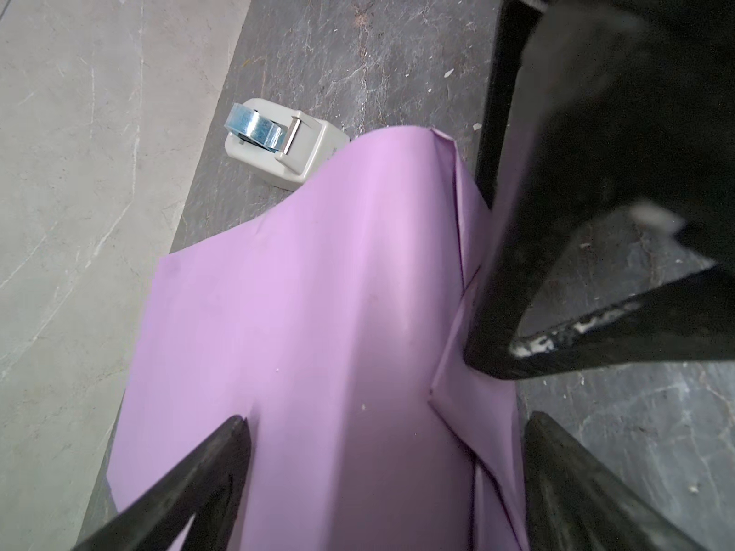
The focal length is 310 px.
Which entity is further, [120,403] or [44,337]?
[120,403]

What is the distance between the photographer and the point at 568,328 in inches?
2.78

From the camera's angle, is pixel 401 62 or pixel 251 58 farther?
pixel 251 58

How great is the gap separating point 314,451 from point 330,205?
7.2 centimetres

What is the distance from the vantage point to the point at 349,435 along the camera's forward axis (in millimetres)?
82

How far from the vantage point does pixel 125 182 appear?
0.463m

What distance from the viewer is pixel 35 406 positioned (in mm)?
411

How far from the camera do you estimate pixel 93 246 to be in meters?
0.442

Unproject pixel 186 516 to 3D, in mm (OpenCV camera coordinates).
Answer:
(-41, 51, 76)

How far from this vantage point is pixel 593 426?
10.7cm

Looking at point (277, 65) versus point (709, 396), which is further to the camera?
point (277, 65)

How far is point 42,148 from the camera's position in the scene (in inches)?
15.86

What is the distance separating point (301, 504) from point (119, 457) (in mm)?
153

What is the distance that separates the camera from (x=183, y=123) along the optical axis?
51.2cm

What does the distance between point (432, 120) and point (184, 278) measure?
0.584 feet

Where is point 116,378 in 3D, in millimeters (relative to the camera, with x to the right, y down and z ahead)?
(-351, 134, 464)

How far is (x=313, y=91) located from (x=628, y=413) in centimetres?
33.1

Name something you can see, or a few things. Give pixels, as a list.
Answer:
- tape dispenser [280, 143]
